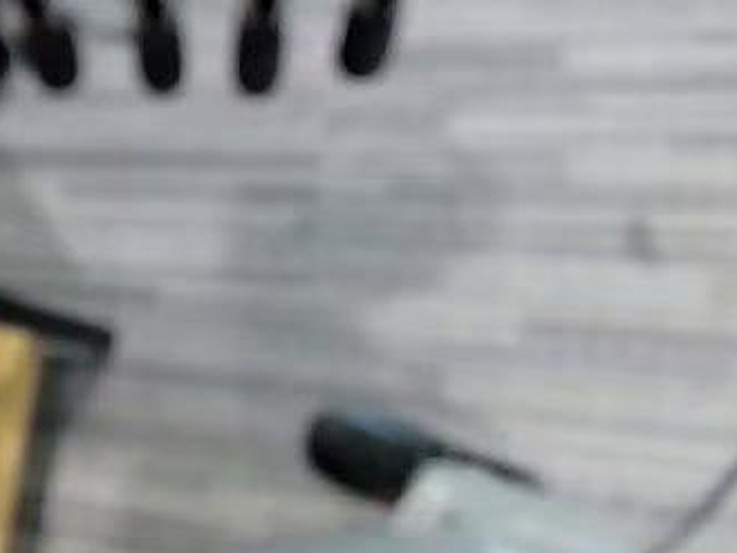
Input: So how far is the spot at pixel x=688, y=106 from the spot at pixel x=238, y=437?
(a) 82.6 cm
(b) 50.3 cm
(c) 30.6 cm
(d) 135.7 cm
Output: b
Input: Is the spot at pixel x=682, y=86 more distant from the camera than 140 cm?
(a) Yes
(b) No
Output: b
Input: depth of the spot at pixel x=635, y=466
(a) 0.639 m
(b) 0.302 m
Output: a
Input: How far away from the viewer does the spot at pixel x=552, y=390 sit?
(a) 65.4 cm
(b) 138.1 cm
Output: a
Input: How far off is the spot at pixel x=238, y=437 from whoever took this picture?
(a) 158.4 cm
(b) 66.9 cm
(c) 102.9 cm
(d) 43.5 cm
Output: b
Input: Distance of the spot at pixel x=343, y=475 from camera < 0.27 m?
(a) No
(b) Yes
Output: a
